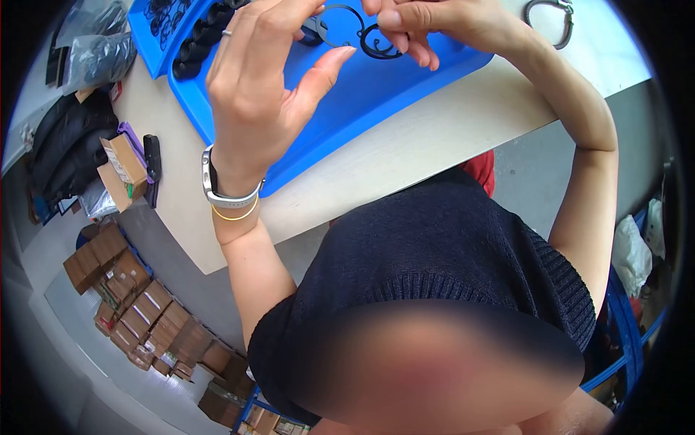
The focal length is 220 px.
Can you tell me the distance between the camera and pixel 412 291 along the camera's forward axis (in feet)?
0.55

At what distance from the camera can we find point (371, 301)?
7.18 inches

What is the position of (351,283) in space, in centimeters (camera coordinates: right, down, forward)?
(1.2, 6.9, 21.0)

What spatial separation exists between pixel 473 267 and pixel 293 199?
0.26m

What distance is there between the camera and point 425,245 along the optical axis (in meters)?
0.20

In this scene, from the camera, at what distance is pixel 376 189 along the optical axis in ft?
0.95

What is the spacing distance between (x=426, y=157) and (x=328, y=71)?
169mm

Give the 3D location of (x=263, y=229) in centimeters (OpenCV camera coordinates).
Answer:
(-11.9, 2.7, 33.1)

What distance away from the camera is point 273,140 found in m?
0.13

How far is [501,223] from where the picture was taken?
0.605 ft

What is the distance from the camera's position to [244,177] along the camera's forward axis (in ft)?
0.52

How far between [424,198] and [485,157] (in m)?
0.24

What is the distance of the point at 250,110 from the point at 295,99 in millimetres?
42

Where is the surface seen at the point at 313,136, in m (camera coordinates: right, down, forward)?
(-0.028, -0.082, 0.231)

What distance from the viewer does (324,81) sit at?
124 millimetres

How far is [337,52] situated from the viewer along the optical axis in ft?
0.38
